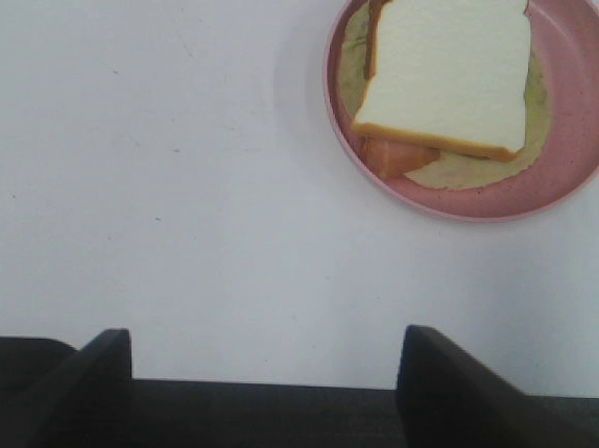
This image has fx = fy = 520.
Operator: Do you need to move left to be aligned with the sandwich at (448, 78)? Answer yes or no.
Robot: no
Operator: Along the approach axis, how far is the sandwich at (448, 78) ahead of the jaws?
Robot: 251 mm
